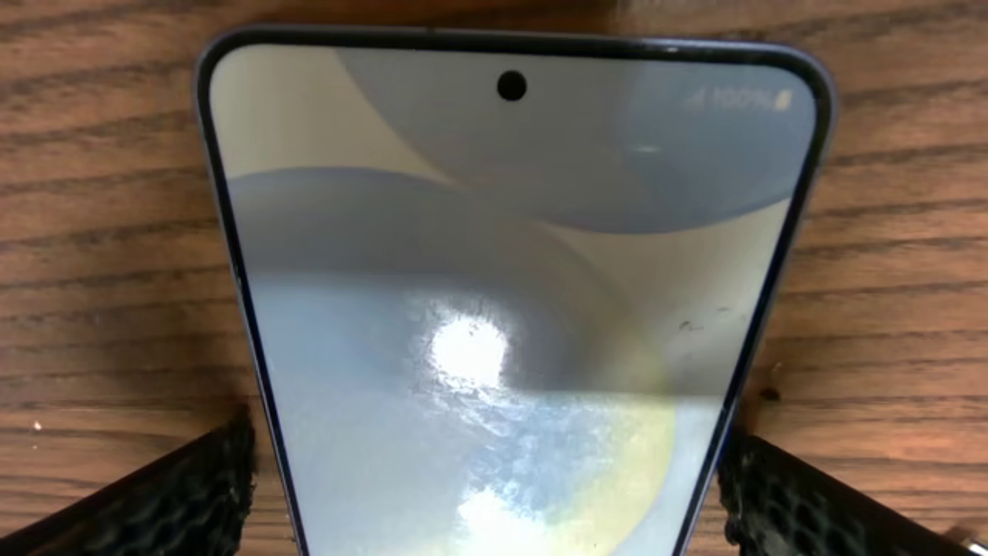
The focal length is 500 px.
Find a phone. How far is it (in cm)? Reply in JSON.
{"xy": [513, 198], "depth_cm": 6.4}
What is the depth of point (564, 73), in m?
0.057
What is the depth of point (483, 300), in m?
0.071
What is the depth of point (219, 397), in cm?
8.9
